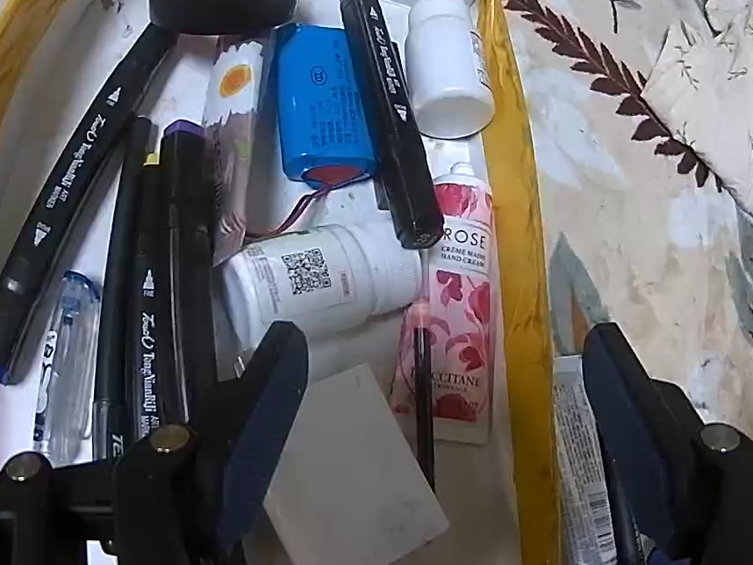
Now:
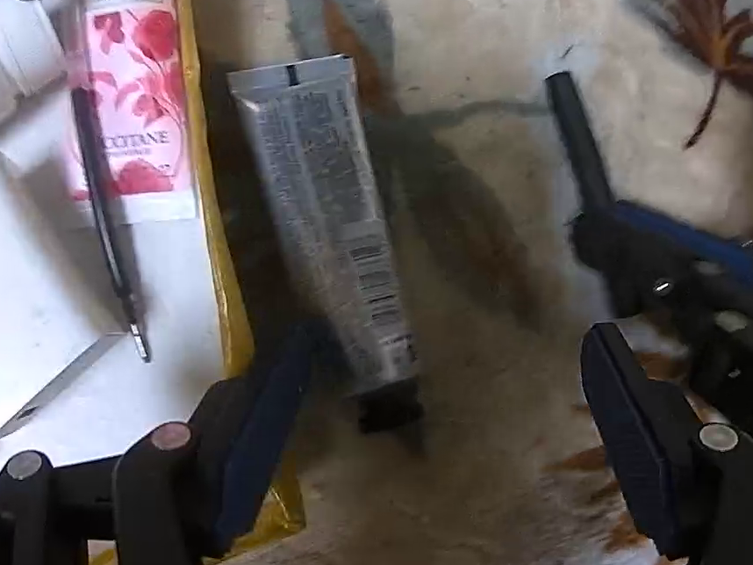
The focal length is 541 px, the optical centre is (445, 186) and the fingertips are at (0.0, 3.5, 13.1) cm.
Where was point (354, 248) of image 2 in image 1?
[591, 500]
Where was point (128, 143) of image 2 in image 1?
[451, 380]
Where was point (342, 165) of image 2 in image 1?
[584, 442]
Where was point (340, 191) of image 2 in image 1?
[583, 457]
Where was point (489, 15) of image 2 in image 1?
[668, 331]
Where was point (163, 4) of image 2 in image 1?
[490, 279]
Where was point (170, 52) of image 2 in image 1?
[489, 318]
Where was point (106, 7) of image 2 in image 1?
[449, 267]
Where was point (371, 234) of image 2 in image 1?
[600, 492]
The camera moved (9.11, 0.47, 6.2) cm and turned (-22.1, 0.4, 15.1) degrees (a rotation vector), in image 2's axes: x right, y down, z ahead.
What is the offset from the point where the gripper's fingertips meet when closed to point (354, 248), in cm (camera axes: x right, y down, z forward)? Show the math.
Same point in image 1: (591, 500)
Lens distortion: too large to triangulate
Estimated depth ≈ 13.3 cm
Right of the camera = (x − centre x) × depth / focal length = (354 − 445) × 13.3 / 541 = -2.2 cm
Down from the camera = (y − centre y) × depth / focal length = (248 − 186) × 13.3 / 541 = 1.5 cm
Offset = (right, down, depth) − fingertips = (-2.2, 1.5, 13.3) − (0.0, 3.5, 13.1) = (-2.2, -2.0, 0.2) cm
Between the fingers? maybe
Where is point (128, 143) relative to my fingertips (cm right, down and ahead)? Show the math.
Same point in image 1: (451, 380)
Lens distortion: too large to triangulate
Estimated depth ≈ 12.3 cm
Right of the camera ≈ -8.2 cm
Down from the camera ≈ -1.1 cm
Offset = (right, down, depth) − fingertips = (-8.2, -1.1, 12.3) − (0.0, 3.5, 13.1) = (-8.2, -4.6, -0.8) cm
Between the fingers? no
